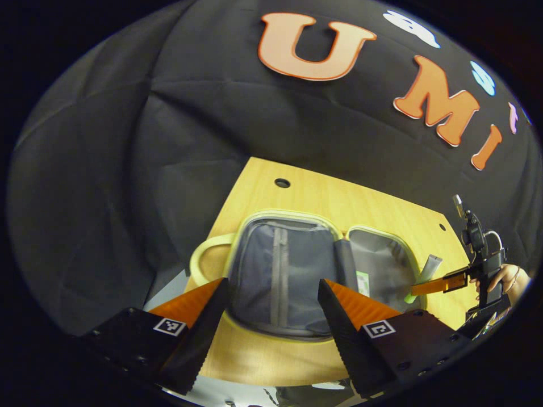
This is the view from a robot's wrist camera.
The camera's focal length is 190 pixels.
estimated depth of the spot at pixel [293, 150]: 648 millimeters
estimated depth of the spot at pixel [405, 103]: 373 millimeters
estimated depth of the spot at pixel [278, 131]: 591 millimeters
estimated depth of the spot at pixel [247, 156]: 695 millimeters
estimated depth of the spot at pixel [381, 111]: 446 millimeters
